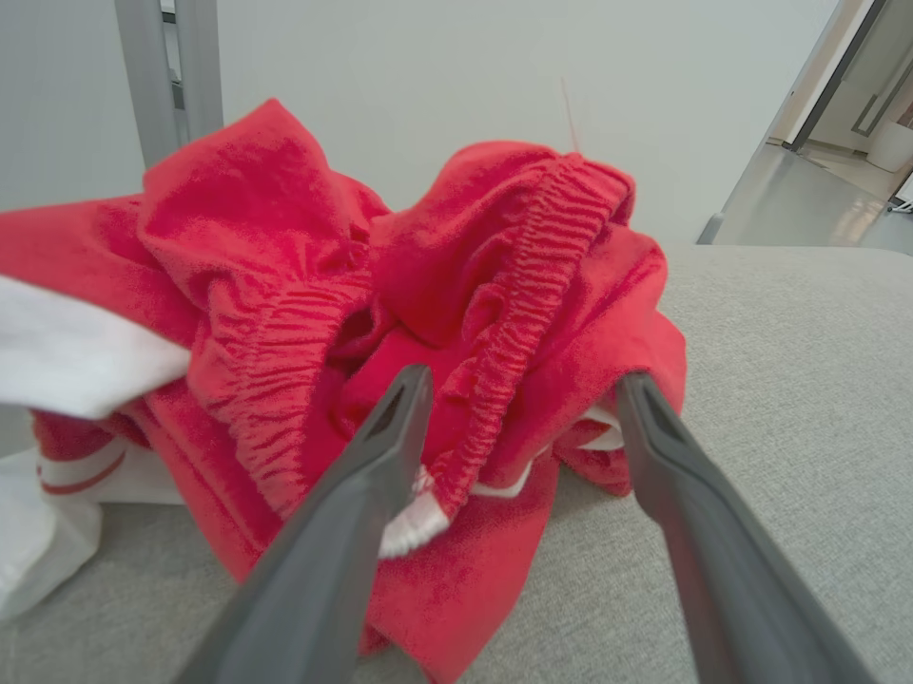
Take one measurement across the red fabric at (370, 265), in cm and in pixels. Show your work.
True span ≈ 11.0 cm
Edges: (168, 466), (496, 142)
Span in pixels = √((496 − 168)² + (466 − 142)²) = 461 px
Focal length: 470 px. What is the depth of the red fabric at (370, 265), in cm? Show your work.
Depth = focal length × true span ÷ span in pixels = 470 × 11.0 ÷ 461 = 11.2 cm
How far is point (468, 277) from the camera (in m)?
0.116
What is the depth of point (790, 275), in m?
0.456
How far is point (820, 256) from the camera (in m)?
0.533
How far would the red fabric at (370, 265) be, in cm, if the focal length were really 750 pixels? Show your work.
Depth = focal length × true span ÷ span in pixels = 750 × 11.0 ÷ 461 = 17.9 cm
